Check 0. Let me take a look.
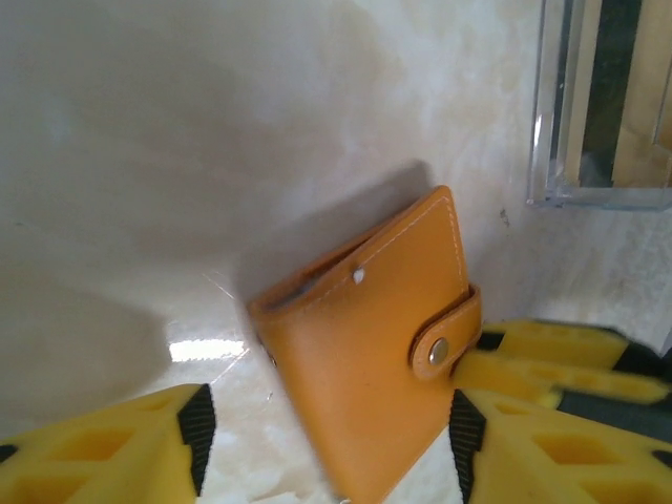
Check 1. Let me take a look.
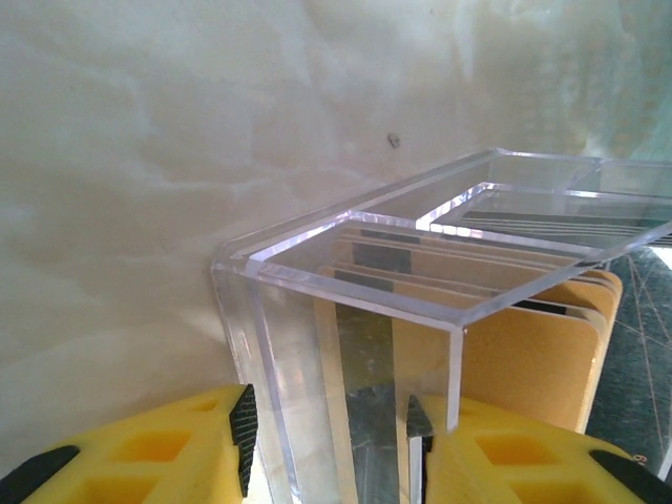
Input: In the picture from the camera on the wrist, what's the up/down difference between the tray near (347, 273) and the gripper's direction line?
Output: Up by 36 millimeters.
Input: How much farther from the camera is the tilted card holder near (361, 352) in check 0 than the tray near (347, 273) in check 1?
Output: 47 millimeters.
